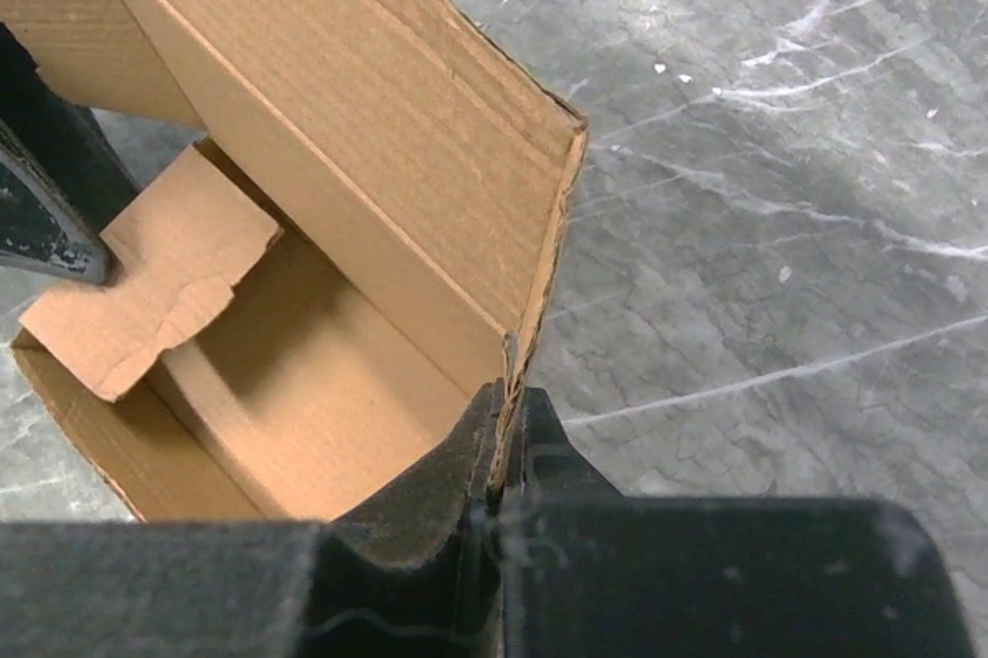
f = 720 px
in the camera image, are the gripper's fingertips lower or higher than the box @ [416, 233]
lower
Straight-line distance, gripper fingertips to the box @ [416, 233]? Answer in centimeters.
4.1
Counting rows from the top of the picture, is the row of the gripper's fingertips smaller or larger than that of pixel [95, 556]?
smaller
